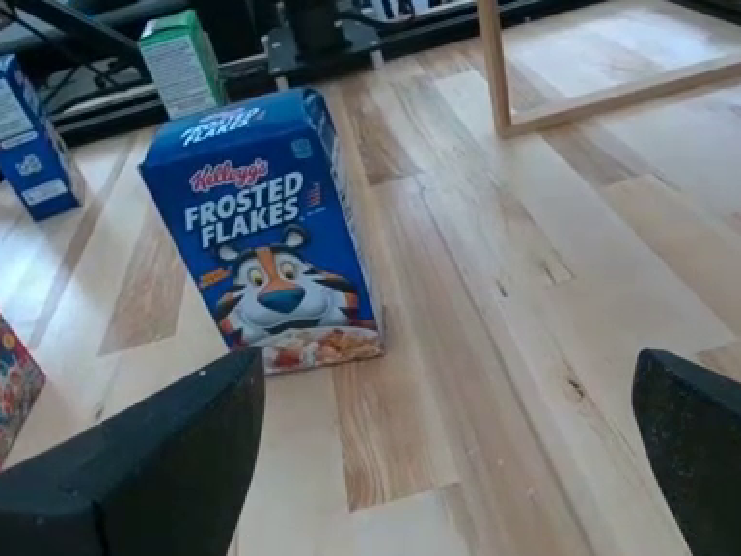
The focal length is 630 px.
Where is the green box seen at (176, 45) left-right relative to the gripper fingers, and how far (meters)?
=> left by 0.178 meters
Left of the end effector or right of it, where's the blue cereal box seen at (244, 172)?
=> left
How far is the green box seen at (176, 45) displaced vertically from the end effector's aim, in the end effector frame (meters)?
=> up by 0.048 meters
